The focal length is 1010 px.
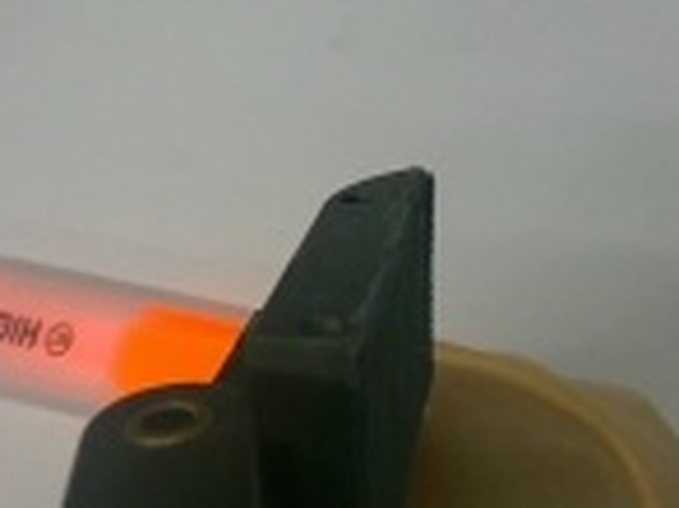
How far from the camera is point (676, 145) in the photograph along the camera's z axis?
196mm

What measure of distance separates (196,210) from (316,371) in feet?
0.585

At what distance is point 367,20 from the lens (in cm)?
23.9

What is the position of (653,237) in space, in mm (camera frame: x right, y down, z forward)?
(63, -3, 194)

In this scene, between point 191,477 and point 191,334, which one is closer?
point 191,477

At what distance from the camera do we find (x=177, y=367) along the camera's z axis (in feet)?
0.732

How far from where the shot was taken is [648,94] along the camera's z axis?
201 millimetres

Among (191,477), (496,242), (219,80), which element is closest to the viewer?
(191,477)

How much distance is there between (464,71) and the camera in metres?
0.223

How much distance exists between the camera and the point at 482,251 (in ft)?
0.692

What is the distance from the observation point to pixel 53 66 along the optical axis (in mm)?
282

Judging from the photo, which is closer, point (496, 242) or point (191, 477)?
point (191, 477)

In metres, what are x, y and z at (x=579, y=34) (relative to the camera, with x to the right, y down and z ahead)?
(0.052, -0.048, 0.212)

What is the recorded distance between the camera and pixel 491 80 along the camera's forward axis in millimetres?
219

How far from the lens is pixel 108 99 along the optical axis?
0.886ft

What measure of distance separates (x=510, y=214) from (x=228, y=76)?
8.4 centimetres

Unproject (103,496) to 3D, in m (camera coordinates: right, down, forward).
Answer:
(-0.014, 0.015, 0.067)

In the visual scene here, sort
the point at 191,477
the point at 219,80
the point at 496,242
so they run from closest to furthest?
the point at 191,477 < the point at 496,242 < the point at 219,80

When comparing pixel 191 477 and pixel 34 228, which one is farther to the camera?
pixel 34 228

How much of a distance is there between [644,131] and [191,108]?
11.4cm

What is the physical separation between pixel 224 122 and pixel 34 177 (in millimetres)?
55
